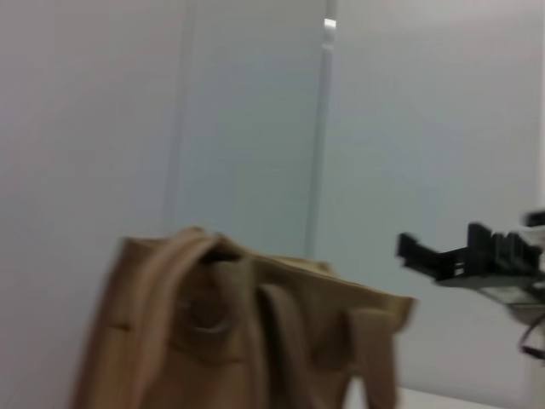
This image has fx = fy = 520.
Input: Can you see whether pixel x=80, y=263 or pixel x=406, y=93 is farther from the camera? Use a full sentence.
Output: Comparing pixel x=406, y=93 and pixel x=80, y=263, the more distant object is pixel x=406, y=93.
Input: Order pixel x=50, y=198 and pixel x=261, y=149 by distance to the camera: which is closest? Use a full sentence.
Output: Of pixel x=50, y=198 and pixel x=261, y=149, the camera is closer to pixel x=50, y=198.
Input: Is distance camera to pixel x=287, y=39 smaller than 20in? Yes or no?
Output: No
